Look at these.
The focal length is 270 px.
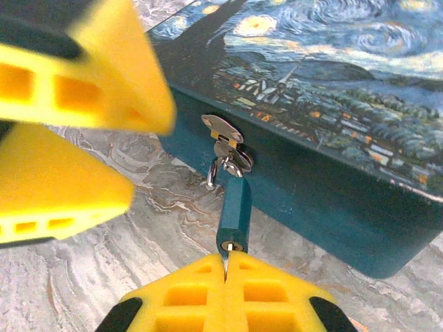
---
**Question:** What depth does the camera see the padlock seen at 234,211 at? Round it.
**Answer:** 4 inches

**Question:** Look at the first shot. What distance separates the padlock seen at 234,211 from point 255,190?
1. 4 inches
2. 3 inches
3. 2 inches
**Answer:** 3.

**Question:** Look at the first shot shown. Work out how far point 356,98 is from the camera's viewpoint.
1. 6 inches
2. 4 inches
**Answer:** 2.

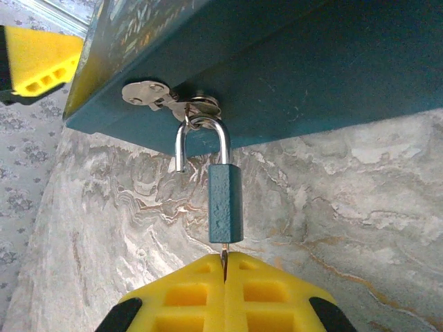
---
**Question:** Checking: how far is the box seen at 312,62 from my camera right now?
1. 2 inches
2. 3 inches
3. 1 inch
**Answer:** 2.

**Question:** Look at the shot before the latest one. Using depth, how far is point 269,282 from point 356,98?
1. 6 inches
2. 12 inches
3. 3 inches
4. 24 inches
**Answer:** 3.

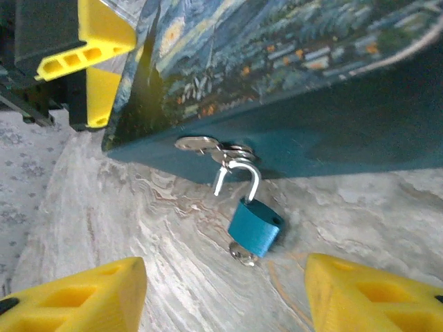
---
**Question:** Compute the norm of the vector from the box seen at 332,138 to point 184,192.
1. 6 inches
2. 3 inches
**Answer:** 1.

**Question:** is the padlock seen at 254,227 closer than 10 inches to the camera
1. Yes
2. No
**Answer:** 1.

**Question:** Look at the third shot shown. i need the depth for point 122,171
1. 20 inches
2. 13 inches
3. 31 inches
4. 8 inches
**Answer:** 2.

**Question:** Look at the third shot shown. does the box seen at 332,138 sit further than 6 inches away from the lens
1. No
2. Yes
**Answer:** 1.

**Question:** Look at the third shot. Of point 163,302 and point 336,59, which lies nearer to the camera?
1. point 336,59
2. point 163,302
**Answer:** 1.

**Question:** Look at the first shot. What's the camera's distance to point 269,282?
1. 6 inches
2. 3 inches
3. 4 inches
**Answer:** 2.

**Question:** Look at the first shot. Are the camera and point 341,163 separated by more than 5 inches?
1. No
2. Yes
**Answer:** 1.

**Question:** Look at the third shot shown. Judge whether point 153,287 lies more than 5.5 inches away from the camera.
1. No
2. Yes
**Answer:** 2.

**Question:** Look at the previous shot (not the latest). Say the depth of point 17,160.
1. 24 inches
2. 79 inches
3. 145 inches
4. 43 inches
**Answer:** 1.

